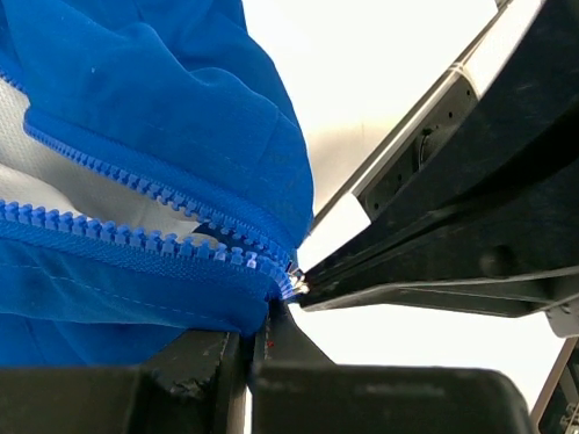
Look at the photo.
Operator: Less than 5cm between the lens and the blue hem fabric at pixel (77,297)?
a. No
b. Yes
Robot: a
